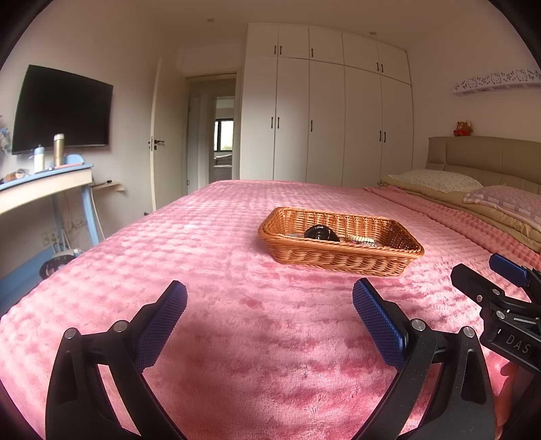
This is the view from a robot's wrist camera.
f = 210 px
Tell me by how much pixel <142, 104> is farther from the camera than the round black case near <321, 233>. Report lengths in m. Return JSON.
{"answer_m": 1.23}
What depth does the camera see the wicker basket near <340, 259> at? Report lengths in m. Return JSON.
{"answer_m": 0.32}
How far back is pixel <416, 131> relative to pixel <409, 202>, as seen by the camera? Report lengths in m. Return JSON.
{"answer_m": 0.92}
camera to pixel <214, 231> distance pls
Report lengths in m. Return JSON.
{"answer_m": 0.48}
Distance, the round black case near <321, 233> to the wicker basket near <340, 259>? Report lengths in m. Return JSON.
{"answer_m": 0.07}
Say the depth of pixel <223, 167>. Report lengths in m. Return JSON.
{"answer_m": 4.40}
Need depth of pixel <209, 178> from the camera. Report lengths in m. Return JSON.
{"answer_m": 4.00}
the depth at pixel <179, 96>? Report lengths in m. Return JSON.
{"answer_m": 2.26}
